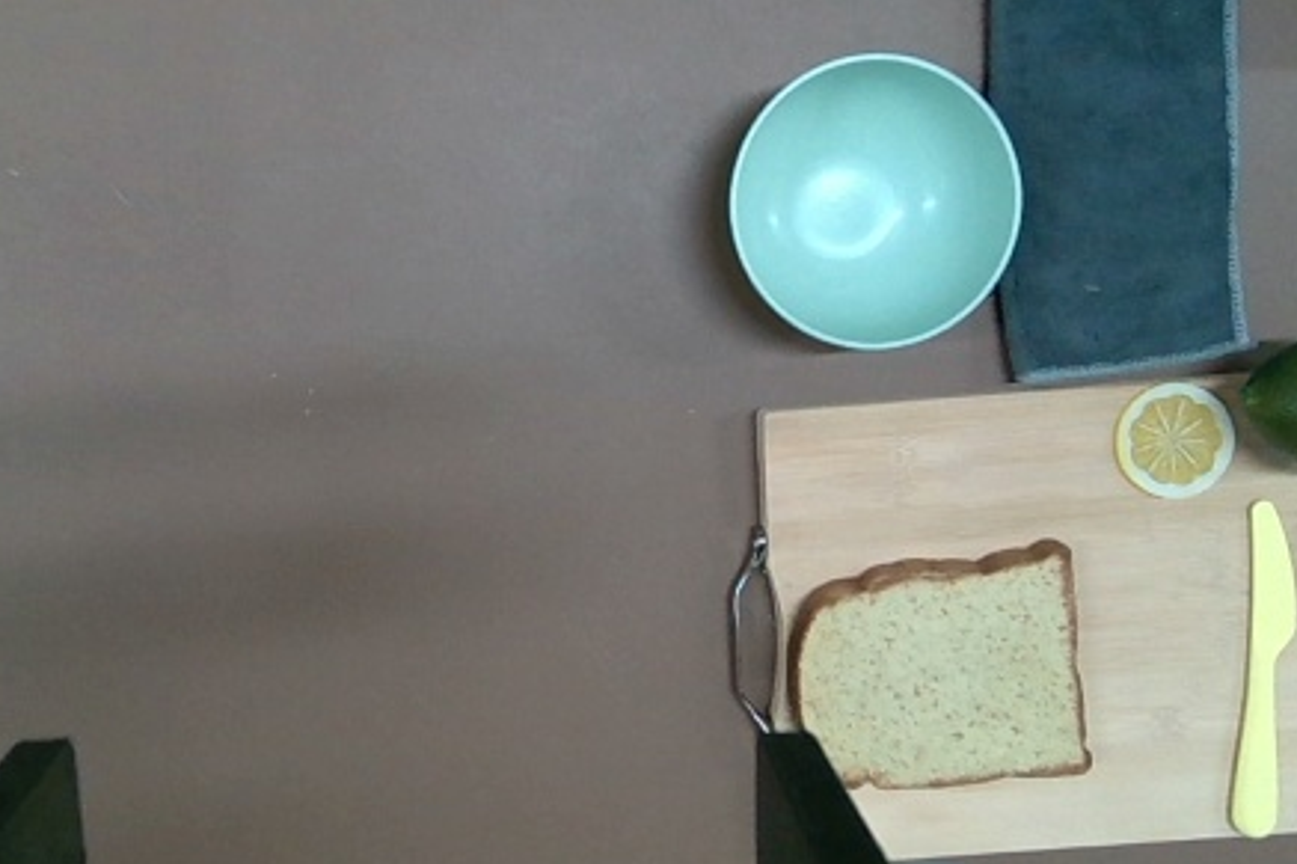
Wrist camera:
A grasp on the lemon slice requires a jaw opening of about 2.3 in.
From where the picture was taken, the lemon slice is about 22.3 in away.
